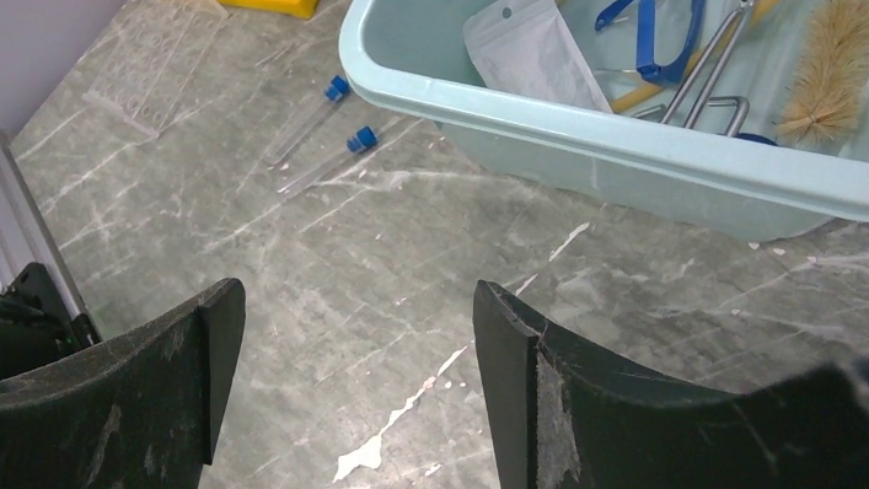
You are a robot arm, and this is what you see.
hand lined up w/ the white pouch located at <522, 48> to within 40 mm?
No.

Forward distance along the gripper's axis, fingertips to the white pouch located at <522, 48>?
189 mm.

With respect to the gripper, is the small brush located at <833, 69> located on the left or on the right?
Right.

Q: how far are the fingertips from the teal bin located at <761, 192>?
118 mm.

